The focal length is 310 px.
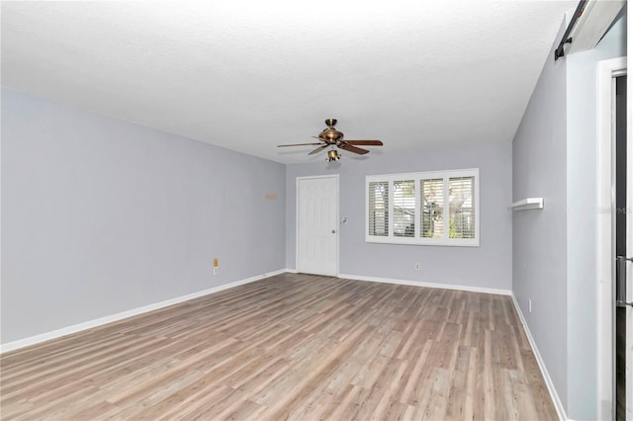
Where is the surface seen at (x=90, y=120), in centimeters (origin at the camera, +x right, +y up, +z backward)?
(-259, 104, -354)

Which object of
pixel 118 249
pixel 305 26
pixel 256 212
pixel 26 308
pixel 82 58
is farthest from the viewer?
pixel 256 212

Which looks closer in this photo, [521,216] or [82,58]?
[82,58]

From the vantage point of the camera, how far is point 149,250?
414 centimetres

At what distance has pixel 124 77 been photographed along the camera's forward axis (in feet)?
8.79

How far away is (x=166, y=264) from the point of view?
4367mm

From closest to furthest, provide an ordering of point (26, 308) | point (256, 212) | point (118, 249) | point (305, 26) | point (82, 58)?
point (305, 26) → point (82, 58) → point (26, 308) → point (118, 249) → point (256, 212)

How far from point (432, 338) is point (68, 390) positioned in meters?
3.16

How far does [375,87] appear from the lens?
287 cm

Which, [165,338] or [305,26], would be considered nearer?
[305,26]

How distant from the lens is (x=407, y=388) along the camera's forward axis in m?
2.27

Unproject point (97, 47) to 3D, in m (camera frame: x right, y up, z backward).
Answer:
(-1.56, 1.16, -2.20)

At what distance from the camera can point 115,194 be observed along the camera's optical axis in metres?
3.77

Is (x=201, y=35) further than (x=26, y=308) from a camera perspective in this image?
No

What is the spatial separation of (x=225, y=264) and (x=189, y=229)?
95 centimetres

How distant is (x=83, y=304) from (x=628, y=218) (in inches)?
179

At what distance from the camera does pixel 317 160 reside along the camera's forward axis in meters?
6.40

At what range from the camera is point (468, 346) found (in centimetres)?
301

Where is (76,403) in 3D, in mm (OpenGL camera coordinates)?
(-1634, -1317, -2102)

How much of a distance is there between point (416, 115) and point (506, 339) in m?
2.61

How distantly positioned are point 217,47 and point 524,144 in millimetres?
3422

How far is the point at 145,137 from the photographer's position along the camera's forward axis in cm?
412

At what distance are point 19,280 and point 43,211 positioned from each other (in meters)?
0.68
